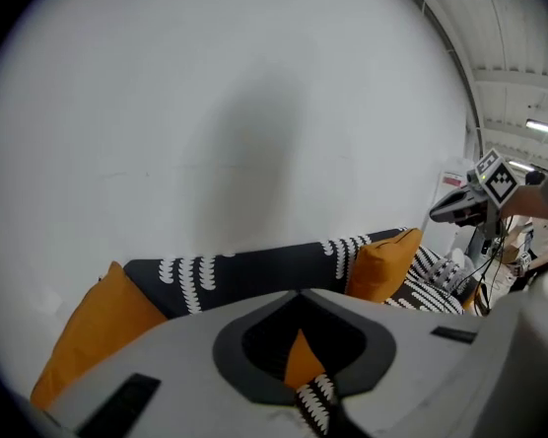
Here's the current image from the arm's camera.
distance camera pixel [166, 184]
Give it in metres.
Looks like 0.368 metres.
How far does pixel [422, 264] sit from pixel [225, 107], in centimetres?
I'd say 127.3 centimetres.
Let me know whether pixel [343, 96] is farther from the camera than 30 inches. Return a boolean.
False
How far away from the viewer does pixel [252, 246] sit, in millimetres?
Close to 520 millimetres.
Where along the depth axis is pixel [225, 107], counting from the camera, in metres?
0.343 metres or so.
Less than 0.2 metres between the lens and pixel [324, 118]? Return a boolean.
False
